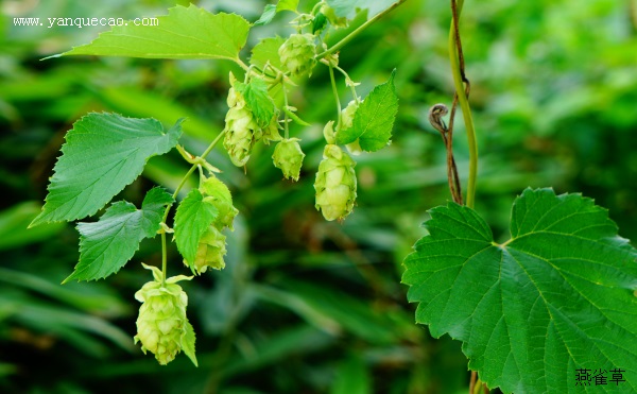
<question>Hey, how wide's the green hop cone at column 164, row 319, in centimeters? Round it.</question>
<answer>2 cm</answer>
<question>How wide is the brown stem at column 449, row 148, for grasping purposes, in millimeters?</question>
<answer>3 mm</answer>
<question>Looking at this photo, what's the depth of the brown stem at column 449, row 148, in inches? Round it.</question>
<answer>19 in</answer>
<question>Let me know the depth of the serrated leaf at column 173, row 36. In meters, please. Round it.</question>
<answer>0.43 m</answer>
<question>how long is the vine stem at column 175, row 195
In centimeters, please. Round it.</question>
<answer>6 cm</answer>
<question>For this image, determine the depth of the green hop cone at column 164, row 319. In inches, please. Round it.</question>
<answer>16 in</answer>
